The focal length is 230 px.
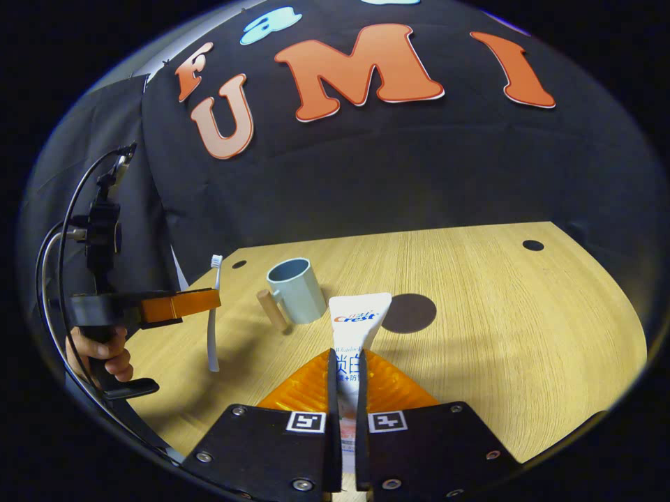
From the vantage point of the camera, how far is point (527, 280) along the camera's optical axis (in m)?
0.28

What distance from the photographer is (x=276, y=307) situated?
0.32 m

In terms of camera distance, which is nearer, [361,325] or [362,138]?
[361,325]

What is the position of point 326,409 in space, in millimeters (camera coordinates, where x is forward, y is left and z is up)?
(73, 5, -77)

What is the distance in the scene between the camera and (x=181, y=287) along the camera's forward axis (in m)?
0.89

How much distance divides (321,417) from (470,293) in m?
0.34

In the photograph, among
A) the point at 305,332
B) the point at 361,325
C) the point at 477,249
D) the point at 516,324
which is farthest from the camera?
the point at 477,249

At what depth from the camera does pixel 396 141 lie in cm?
45.5

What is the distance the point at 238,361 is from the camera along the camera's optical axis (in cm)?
29.1

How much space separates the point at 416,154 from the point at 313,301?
0.43 meters

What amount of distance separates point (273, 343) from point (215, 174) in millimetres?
719

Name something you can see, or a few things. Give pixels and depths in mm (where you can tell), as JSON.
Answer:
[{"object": "white toothpaste tube", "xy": [356, 328], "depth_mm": 150}, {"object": "wooden desktop", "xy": [523, 328], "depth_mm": 206}, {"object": "toothbrush", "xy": [211, 319]}, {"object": "cup", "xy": [296, 289], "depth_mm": 333}]

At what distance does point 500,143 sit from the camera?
0.35 m

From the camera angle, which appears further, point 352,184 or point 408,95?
point 352,184

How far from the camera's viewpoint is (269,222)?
76.7 centimetres

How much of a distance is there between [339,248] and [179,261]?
77.6cm

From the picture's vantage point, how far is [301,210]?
689mm

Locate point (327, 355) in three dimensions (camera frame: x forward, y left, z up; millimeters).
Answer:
(130, 5, -76)
